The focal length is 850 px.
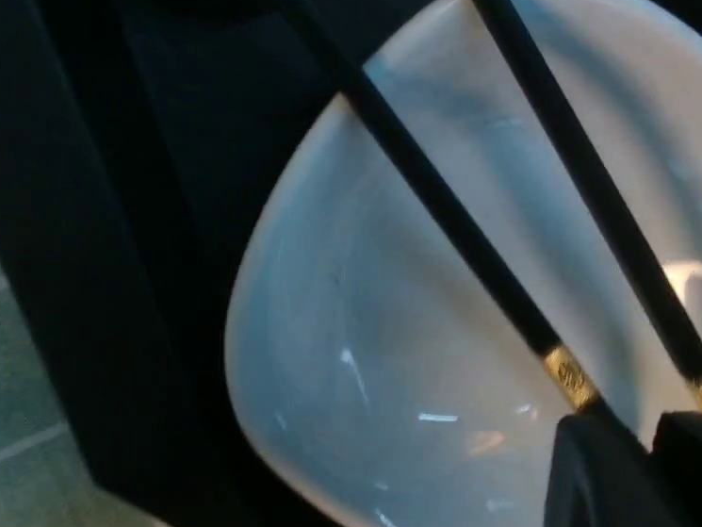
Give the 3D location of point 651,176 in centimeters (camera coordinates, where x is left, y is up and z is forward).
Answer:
(-7.4, 2.1, 21.6)

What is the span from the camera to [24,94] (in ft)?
0.518

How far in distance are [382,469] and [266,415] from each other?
0.120 ft

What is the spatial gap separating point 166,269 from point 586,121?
0.340 feet

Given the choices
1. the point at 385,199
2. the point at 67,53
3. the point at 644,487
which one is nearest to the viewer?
the point at 644,487

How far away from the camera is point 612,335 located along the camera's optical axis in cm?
22.9

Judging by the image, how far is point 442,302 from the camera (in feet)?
0.704

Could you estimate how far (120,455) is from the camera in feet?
0.592

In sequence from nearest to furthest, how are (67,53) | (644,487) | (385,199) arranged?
(644,487), (67,53), (385,199)

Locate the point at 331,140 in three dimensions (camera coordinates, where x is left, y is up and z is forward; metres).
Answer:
(0.004, 0.026, 0.178)

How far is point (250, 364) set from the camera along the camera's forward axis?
18.4cm

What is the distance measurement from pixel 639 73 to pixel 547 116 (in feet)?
0.074

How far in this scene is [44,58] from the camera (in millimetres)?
157

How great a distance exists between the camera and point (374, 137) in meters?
0.186

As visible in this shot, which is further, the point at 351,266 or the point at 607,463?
the point at 351,266

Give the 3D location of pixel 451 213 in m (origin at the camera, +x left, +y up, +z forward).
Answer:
(-0.024, 0.012, 0.202)

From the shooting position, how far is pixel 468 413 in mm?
222

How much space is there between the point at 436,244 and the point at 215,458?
7.4 cm

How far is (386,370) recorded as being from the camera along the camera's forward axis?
21.3cm

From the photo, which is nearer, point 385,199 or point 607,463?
point 607,463

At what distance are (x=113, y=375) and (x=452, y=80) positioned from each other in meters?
0.096

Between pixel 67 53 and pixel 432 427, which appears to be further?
pixel 432 427

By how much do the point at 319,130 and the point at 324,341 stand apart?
0.053 m
